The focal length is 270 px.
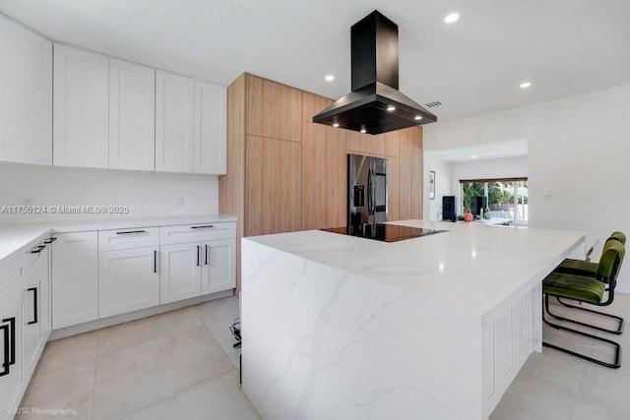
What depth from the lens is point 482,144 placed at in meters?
4.14

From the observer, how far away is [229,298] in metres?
3.01

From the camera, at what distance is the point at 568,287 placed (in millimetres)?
1950

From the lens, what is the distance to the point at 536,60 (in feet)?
8.36

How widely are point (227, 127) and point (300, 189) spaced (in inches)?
43.5

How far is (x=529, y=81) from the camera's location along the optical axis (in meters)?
2.97

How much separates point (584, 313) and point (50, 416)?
13.5ft

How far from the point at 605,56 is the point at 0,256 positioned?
14.9ft

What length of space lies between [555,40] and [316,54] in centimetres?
198

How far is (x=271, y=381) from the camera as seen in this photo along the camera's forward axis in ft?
4.50

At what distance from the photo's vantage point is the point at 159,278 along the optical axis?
2539 mm

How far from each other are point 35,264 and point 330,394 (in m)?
2.05

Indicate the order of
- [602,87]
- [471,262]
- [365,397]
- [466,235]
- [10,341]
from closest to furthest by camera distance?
1. [365,397]
2. [471,262]
3. [10,341]
4. [466,235]
5. [602,87]

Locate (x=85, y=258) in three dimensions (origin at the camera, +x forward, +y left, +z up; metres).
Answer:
(2.18, 1.85, -0.39)

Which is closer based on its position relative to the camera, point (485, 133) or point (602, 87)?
point (602, 87)

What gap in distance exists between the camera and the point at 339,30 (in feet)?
6.97

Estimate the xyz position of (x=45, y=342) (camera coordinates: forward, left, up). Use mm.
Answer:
(2010, 1992, -983)

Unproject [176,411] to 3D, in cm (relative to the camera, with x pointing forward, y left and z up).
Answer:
(147, 75, -109)

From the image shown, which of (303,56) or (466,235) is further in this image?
(303,56)

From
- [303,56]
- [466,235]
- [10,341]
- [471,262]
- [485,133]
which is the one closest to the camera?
[471,262]

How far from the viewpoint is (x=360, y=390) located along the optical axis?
0.91m

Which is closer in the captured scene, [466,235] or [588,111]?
[466,235]

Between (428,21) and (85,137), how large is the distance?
298 centimetres
